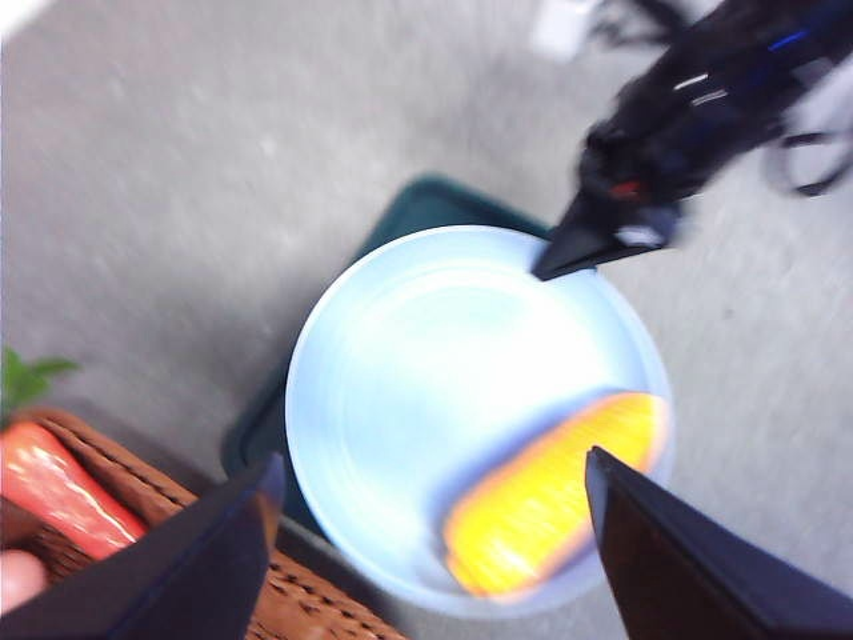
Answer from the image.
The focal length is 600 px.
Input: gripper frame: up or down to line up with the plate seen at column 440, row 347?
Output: down
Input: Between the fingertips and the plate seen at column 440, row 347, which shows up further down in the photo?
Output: the fingertips
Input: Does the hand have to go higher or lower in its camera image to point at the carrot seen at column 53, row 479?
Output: down
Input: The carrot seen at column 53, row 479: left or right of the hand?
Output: left
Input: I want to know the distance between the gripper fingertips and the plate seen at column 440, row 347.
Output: approx. 214 millimetres
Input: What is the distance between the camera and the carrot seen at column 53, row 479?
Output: approx. 328 millimetres
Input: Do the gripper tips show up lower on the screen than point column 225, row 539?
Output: no
